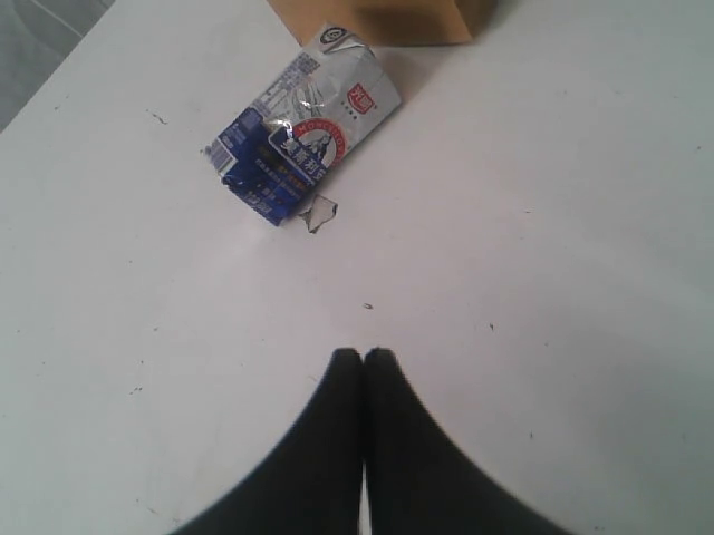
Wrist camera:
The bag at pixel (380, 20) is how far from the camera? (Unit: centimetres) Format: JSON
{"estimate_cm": 30.3}
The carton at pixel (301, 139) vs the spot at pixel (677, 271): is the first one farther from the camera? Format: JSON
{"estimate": true}
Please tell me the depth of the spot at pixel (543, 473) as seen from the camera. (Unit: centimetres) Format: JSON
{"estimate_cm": 17.4}
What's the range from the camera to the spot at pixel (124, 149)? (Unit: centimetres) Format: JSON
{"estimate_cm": 43.0}
